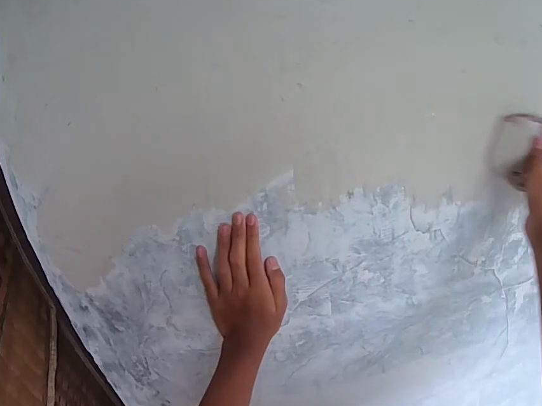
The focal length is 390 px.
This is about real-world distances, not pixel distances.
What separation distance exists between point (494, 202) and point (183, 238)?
15.97 inches

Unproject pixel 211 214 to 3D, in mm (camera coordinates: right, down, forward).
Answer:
(-68, 12, 439)

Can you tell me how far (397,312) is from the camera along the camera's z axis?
0.518 m

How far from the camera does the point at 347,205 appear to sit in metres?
0.449

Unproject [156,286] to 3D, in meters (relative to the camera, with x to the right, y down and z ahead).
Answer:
(-0.146, 0.100, 0.465)

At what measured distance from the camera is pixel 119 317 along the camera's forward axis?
0.479 meters

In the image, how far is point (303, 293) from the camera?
1.597ft

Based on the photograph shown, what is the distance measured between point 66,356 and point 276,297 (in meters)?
0.383

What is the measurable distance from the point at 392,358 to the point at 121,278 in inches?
16.48

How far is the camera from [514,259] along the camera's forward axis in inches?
20.01

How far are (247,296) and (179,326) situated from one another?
118mm

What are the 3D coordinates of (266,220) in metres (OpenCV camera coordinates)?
(-0.005, 0.020, 0.447)

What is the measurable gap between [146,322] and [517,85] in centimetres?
56.7

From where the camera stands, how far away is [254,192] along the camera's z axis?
0.434 meters

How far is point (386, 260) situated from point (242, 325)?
200 millimetres

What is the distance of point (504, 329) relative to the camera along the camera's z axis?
1.843 feet

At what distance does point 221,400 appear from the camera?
1.310 feet

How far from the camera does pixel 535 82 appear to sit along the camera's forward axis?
40.1cm
